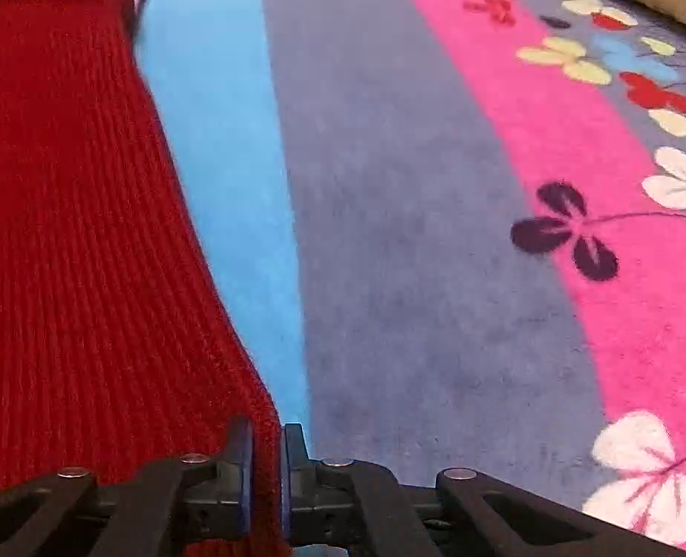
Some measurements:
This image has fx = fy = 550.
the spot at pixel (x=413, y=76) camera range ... 14 inches
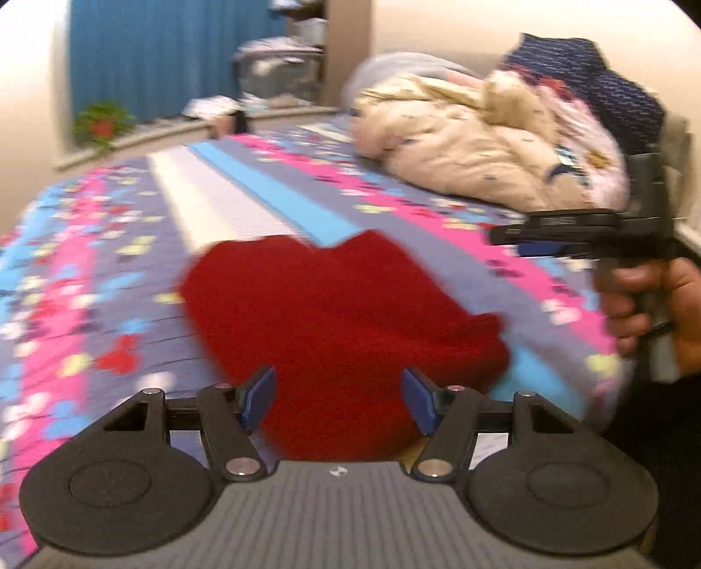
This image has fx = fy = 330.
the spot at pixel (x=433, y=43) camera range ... 60 inches
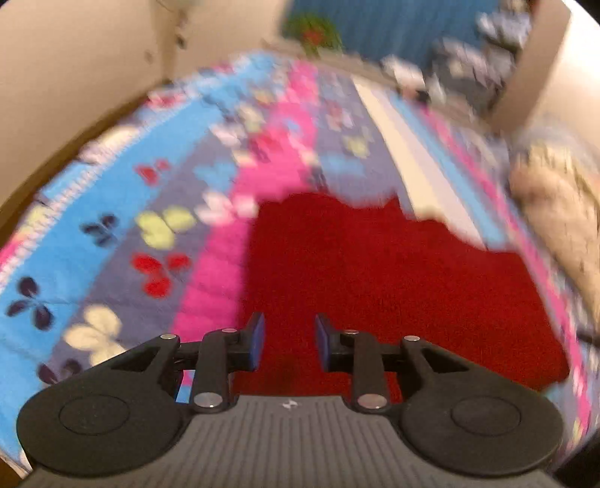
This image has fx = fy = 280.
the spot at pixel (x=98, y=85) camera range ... 43 inches
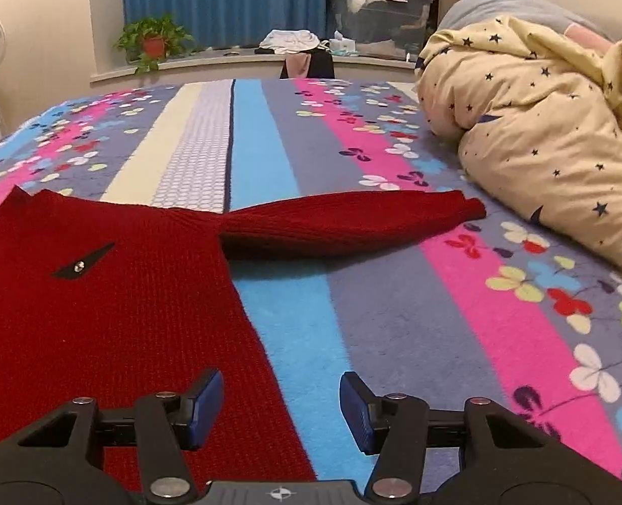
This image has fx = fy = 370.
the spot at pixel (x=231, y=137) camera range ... 30 inches
